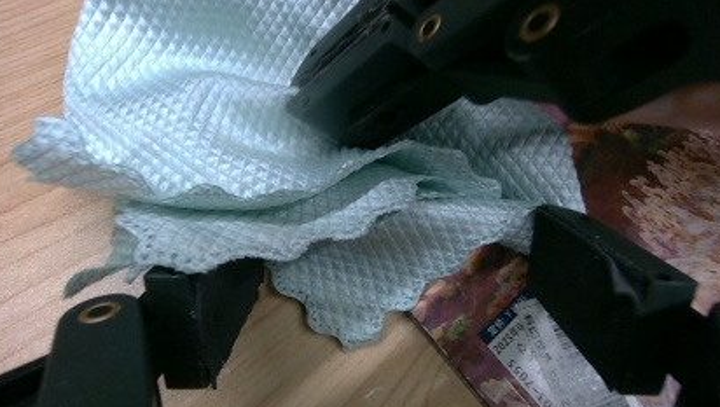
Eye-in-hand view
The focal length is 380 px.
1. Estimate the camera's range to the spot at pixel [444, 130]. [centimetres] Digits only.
9.4
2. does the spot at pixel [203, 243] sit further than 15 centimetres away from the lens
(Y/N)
N.
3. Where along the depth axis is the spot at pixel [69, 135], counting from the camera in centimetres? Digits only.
8.3
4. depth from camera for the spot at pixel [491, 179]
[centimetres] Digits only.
9.1
